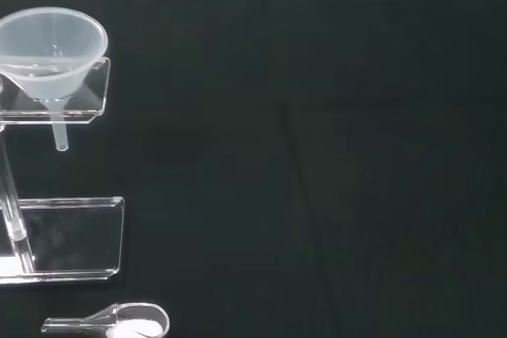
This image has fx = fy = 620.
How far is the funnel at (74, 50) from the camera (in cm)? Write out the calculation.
Actual size ≈ 7.6 cm
Edge pixels: (25, 91), (102, 28)
Apparent size = √((102 - 25)² + (91 - 28)²) = 99 px
Depth = focal length × actual size / apparent size = 620 × 7.6 / 99 = 47.6 cm
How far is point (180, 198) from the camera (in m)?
0.656
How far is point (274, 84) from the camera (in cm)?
81.5
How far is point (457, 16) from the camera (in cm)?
95.8
